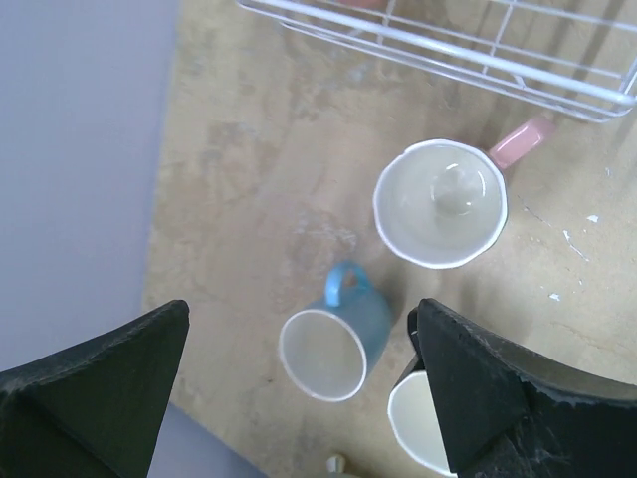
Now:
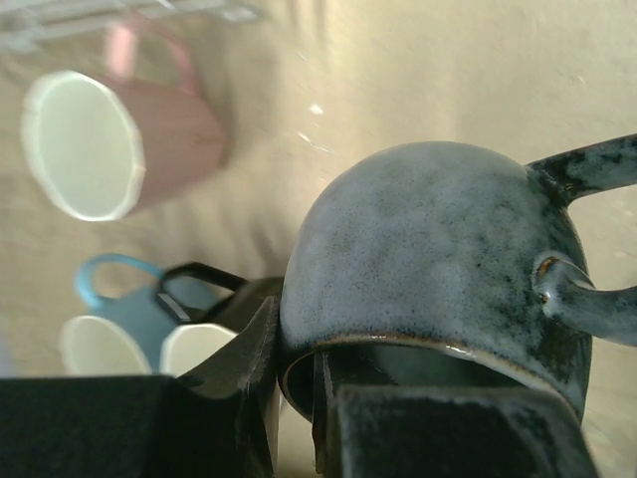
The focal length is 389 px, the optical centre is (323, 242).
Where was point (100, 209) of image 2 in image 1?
[414, 250]
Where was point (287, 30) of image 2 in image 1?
[606, 145]
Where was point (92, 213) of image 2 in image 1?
[409, 252]
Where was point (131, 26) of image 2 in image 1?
[541, 131]
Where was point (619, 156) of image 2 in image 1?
out of view
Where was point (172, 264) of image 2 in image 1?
[367, 272]
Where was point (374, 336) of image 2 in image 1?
moved
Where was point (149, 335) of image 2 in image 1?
[373, 347]
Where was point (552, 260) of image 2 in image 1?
out of view
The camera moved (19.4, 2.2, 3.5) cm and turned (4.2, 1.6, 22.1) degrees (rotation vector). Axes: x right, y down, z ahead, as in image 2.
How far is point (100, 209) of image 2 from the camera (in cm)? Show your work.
In image 1: (414, 250)
Lens distortion: small
With the camera's turn undone = (414, 250) rotated by (-4.2, -1.6, -22.1) degrees = (405, 245)
Parallax in x = 405 − 100 = 305 px
Pixels from centre = 405 − 323 = 82 px
Depth = (focal length × move right − pixels from centre × move ahead) / parallax = (389 × 19.4 − 82 × 3.5) / 305 = (7546.6 − 287) / 305 = 7259.6 / 305 = 23.8 cm
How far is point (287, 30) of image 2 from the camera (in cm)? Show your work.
In image 1: (606, 145)
Lens distortion: small
With the camera's turn undone = (606, 145) rotated by (-4.2, -1.6, -22.1) degrees = (534, 83)
Parallax in x = 534 − 287 = 247 px
Pixels from centre = 534 − 323 = 211 px
Depth = (focal length × move right − pixels from centre × move ahead) / parallax = (389 × 19.4 − 211 × 3.5) / 247 = (7546.6 − 738.5) / 247 = 6808.1 / 247 = 27.6 cm
